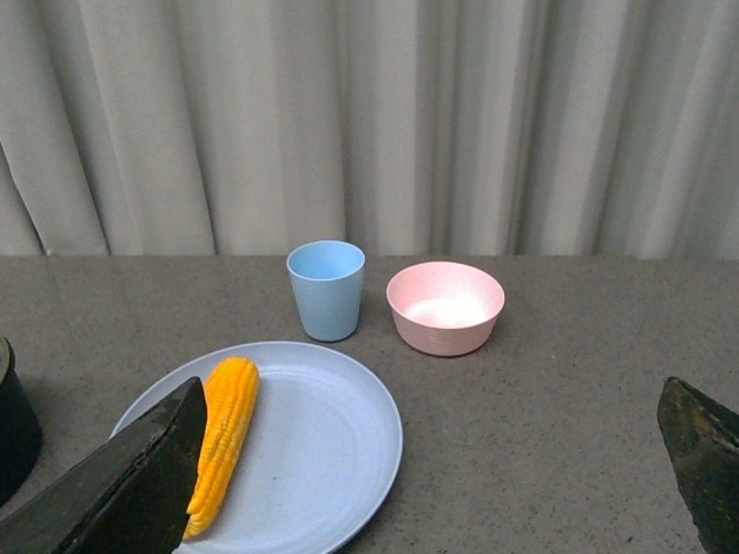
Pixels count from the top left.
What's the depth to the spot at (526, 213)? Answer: Approximately 71.6 cm.
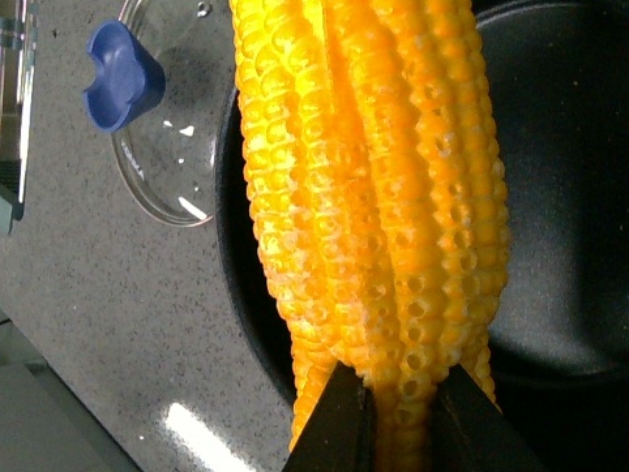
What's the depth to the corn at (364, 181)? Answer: Approximately 8.3 cm.
